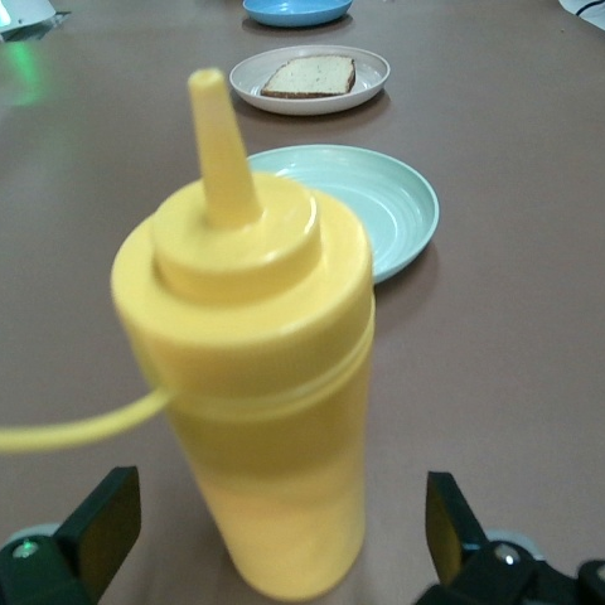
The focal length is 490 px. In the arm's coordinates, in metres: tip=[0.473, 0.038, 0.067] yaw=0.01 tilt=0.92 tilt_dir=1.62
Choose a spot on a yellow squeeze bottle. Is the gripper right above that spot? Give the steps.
Yellow squeeze bottle: pixel (248, 378)
Going straight down, the gripper lands at: (287, 482)
Error right in the picture ≈ 0.001 m
Error up in the picture ≈ -0.016 m, ignoring height (the point only appears above the landing spot because of the viewpoint)
Picture right, in the arm's axes = (cos(yaw), sin(yaw)) = (cos(0.01), sin(0.01)) = (1.000, 0.010)
Picture up, in the arm's axes = (-sin(yaw), cos(yaw)) = (-0.010, 1.000)
Move = error right × picture right + error up × picture up = 0.001 × (1.000, 0.010) + (-0.016) × (-0.010, 1.000) = (0.001, -0.016) m
Target = tip + move = (0.473, 0.038) + (0.001, -0.016) = (0.474, 0.022) m
Length of the move = √(0.001² + (-0.016)²) = 0.016 m
Lined up (within 0.02 m)? 0.016 < 0.02, so yes
